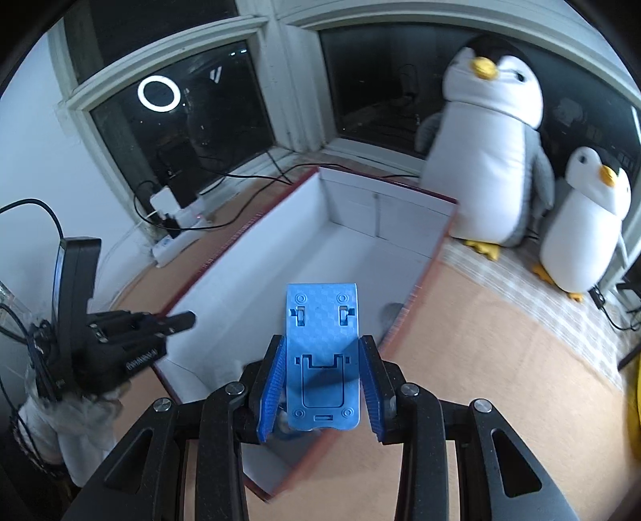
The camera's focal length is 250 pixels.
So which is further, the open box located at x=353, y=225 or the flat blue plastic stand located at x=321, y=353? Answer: open box
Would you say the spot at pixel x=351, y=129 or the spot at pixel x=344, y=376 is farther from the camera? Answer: spot at pixel x=351, y=129
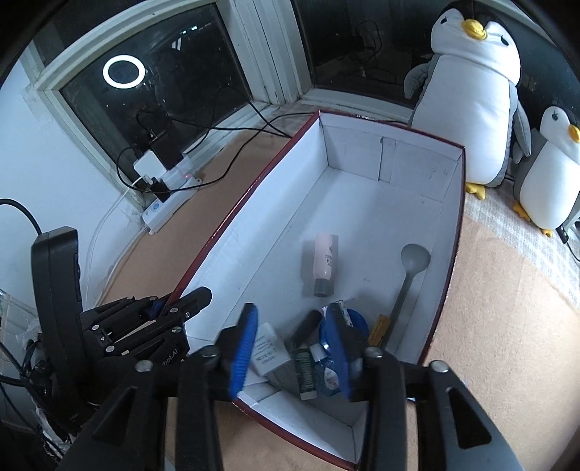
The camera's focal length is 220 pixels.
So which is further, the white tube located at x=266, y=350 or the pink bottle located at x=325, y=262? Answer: pink bottle
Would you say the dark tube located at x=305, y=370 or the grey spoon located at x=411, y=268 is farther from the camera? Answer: grey spoon
